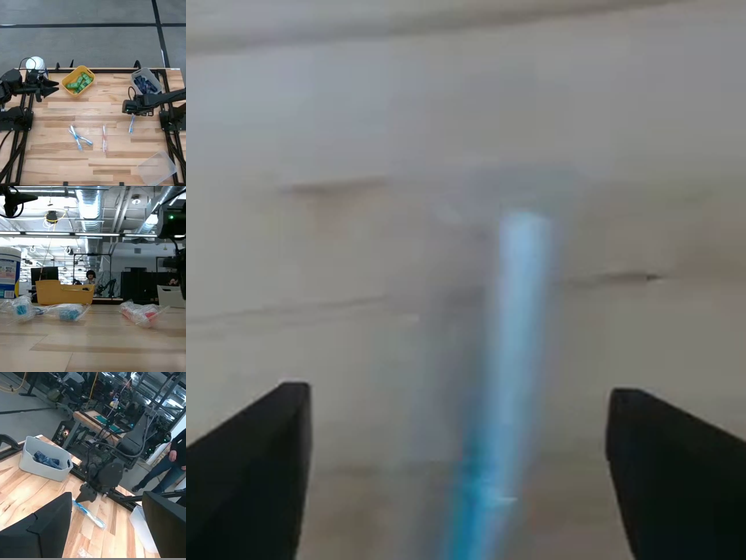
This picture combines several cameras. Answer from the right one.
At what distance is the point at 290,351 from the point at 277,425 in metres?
0.052

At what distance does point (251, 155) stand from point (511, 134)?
46 mm

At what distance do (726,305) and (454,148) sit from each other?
0.179ft

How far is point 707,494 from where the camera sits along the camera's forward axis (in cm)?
8.1

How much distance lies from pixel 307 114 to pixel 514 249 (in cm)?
4.4

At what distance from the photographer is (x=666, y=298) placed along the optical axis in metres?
0.135

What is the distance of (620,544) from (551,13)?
0.096 m

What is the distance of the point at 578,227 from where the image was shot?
0.438ft

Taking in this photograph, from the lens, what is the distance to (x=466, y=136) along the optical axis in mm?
131

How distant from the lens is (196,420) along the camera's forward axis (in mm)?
139

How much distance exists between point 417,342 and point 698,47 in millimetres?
69

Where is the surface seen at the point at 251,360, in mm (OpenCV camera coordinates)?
(-40, 15, 137)

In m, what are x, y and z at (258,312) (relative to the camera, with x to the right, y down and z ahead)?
(-0.038, 0.006, 0.136)

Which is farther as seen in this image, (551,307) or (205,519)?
(551,307)

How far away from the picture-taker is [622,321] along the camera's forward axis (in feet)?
0.446

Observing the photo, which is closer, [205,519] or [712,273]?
[205,519]

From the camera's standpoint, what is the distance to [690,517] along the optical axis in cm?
8.5

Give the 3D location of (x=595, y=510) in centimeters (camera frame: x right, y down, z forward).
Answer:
(2.4, 4.3, 14.2)

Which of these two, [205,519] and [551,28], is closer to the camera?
[205,519]

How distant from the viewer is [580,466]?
0.140 meters

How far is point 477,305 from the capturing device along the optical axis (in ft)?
0.445
